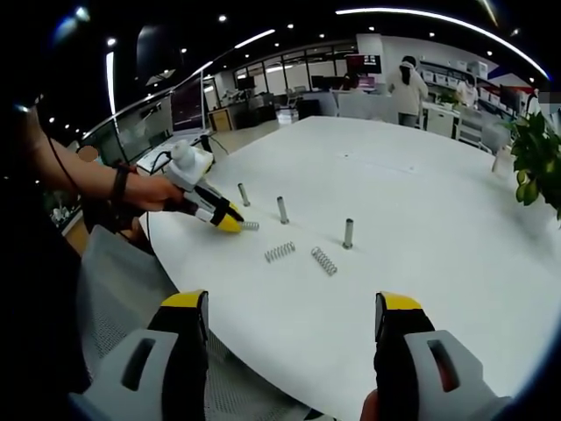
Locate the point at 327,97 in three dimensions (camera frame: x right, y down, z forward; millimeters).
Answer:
(973, -2882, 3877)

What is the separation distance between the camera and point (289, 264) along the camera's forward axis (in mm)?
291

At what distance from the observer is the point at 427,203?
338 millimetres

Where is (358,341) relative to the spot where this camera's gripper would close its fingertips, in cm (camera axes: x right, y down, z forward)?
(8.3, 9.5, 5.2)

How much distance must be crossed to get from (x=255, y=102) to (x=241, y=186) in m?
5.347

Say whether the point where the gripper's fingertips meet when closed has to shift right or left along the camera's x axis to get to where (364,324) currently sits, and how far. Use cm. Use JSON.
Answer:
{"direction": "right", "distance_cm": 9.3}

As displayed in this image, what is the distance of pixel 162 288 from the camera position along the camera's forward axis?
11.48 inches

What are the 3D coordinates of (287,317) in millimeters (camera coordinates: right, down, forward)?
(-1, 138, 222)

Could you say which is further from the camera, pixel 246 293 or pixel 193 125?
pixel 193 125

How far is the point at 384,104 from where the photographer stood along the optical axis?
3.439ft

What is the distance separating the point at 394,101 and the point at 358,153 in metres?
0.944

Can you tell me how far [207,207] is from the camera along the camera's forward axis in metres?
0.314

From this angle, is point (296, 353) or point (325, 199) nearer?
point (296, 353)

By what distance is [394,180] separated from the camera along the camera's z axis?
1.392 ft

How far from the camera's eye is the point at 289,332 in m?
0.204

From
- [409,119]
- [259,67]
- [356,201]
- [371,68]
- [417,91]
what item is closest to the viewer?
[356,201]

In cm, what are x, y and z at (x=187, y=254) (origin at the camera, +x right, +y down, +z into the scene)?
(-20.9, 8.4, 33.9)

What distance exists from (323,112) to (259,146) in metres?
4.155

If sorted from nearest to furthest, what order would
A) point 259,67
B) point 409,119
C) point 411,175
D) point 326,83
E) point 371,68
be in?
point 411,175, point 409,119, point 371,68, point 326,83, point 259,67

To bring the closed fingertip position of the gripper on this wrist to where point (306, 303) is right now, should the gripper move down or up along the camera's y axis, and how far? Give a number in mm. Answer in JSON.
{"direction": "down", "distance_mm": 60}

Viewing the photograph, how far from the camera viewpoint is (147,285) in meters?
0.264

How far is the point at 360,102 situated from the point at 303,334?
139.6cm

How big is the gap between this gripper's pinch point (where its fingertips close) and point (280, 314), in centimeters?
12.7

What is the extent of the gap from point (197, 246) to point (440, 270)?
0.458 meters

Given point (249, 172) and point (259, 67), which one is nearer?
point (249, 172)

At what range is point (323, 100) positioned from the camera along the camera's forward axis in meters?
3.956

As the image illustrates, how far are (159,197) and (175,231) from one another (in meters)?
0.160
